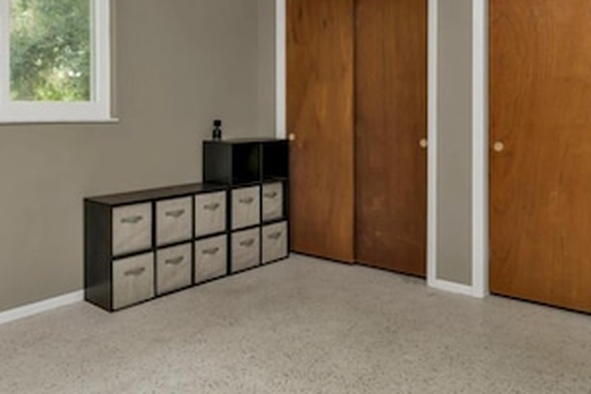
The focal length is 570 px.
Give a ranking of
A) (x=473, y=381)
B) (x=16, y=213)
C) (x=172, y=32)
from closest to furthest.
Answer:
1. (x=473, y=381)
2. (x=16, y=213)
3. (x=172, y=32)

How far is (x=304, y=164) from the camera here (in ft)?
14.9

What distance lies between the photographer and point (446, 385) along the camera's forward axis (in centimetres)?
258

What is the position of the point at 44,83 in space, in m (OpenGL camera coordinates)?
(-1.50, 0.68, -3.25)

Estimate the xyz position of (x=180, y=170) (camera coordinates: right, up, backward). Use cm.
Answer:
(-84, 21, -405)

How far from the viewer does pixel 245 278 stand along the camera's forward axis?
4.02m

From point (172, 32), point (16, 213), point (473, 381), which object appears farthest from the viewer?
point (172, 32)

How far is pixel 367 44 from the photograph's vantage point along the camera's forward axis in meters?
4.11

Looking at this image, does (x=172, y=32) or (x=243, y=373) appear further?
(x=172, y=32)

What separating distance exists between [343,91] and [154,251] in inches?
71.2

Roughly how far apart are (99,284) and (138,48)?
1.51 metres

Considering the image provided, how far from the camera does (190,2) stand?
12.9 feet

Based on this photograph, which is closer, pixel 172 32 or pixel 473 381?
pixel 473 381

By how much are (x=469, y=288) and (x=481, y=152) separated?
854 mm

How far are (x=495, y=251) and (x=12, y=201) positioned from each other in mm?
2880

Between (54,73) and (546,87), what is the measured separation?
2.92 m

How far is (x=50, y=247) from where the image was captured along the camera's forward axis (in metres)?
3.30

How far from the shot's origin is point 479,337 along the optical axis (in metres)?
3.09

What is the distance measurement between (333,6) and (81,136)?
208 cm

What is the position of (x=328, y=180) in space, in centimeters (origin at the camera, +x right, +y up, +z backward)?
(23, 15, -443)

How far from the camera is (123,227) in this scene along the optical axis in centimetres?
333

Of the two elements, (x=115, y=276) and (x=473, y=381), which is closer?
(x=473, y=381)

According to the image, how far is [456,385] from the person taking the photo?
2.58 metres
